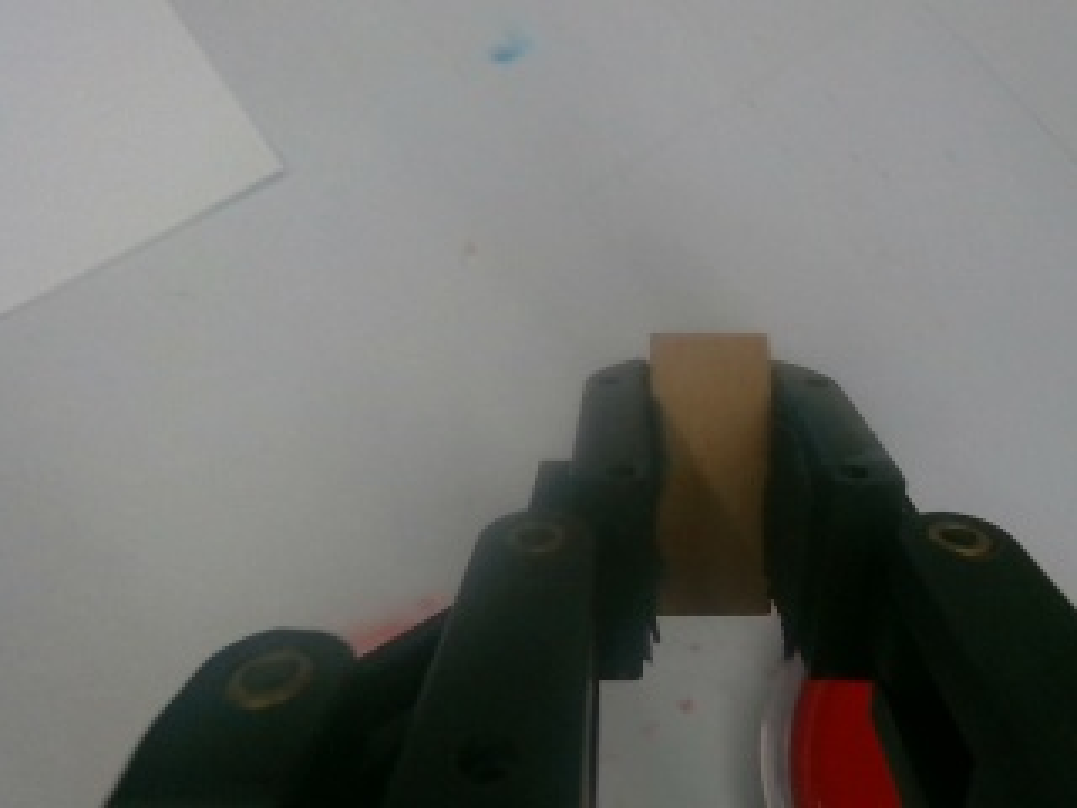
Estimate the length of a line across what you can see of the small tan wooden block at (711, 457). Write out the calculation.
Physical span ~ 3.8 cm
Edge pixels: (711, 334), (711, 614)
Span in the image = 614 - 334 = 280 px
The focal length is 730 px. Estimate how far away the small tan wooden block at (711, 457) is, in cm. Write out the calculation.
Depth = focal length * physical span / span in the image = 730 * 3.8 / 280 = 9.9 cm
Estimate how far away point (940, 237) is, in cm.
20.4
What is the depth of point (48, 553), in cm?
14.7
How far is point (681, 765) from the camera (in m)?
0.156
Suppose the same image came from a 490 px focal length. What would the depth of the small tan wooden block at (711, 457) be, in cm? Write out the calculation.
Depth = focal length * physical span / span in the image = 490 * 3.8 / 280 = 6.7 cm
